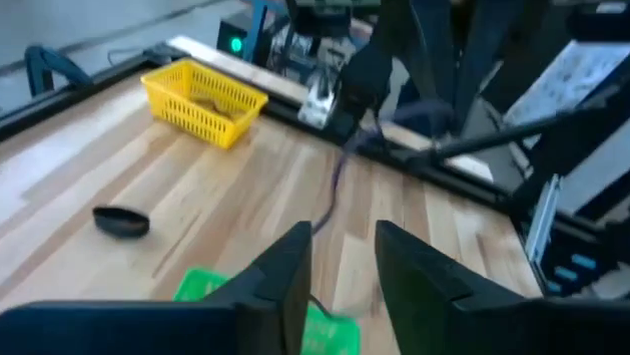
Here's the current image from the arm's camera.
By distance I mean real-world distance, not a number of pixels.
line length point (513, 270) to point (608, 217) - 237.0 centimetres
point (281, 127) ↔ point (541, 287) distance - 48.8 centimetres
depth at point (608, 217) - 215.9 centimetres
distance from camera to point (380, 315) - 35.7 centimetres
closer to camera (point (132, 215) vs point (281, 127)) - point (132, 215)
point (513, 270) observed depth - 49.5 centimetres
camera range to point (541, 287) - 48.7 centimetres
depth of point (54, 127) - 40.2 centimetres
